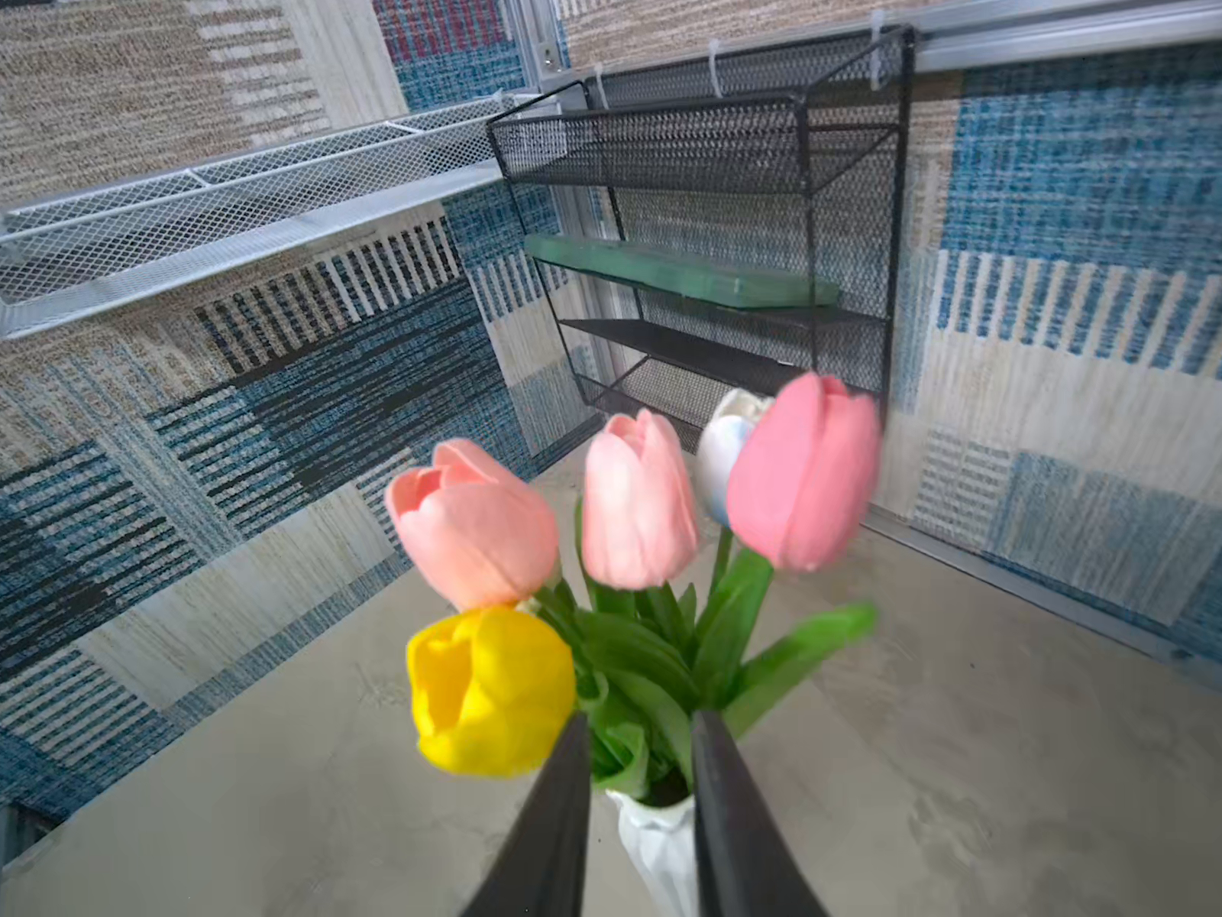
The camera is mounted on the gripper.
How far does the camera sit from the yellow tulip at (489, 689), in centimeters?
9.9
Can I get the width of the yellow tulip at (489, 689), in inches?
1.4
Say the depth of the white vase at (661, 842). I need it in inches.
8.6
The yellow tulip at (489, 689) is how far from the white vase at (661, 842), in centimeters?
16.7
